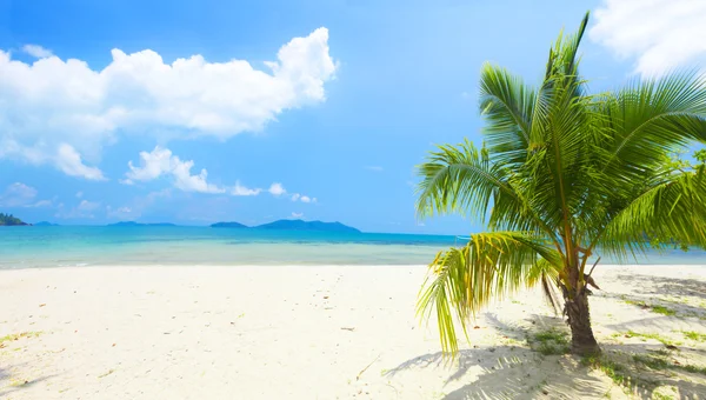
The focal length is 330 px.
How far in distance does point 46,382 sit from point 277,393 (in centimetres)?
300

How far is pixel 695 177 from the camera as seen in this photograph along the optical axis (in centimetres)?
312

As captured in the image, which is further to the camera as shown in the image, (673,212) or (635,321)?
(635,321)

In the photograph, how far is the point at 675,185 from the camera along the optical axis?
11.2 feet

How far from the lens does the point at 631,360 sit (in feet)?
14.9

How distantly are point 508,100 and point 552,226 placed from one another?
1.87 meters

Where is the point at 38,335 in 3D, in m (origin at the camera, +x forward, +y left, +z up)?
(6.02, 5.67, -2.45)

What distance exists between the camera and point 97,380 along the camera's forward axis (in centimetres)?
432

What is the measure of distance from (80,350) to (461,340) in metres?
6.17

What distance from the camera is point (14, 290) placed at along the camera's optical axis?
977cm

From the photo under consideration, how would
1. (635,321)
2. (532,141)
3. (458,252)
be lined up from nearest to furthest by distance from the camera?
(458,252) < (532,141) < (635,321)

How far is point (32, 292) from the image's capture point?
9.45 meters

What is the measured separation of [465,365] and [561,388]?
112cm

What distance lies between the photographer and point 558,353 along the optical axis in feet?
15.7

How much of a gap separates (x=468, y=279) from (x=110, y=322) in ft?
23.5

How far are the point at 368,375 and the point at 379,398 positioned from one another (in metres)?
0.55

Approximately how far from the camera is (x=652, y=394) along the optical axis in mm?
3664

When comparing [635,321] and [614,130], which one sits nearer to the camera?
[614,130]

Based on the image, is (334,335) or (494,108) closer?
(494,108)

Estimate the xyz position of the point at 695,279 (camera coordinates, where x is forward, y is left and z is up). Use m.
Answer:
(12.96, -13.31, -3.08)

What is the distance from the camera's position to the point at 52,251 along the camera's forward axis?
77.9 feet

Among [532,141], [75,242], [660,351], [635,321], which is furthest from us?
[75,242]

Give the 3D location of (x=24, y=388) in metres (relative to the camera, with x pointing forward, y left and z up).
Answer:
(4.09, 4.02, -2.31)
